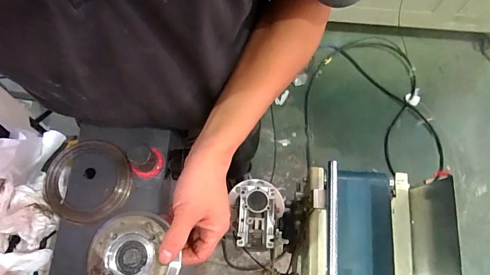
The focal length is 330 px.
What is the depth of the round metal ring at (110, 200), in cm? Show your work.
Edge pixels: (44, 181), (132, 181)
Actual size ≈ 10.5 cm
Size in pixels = 132 − 44 = 88 px
Depth = focal length × actual size / size in pixels = 330 × 10.5 / 88 = 39.4 cm
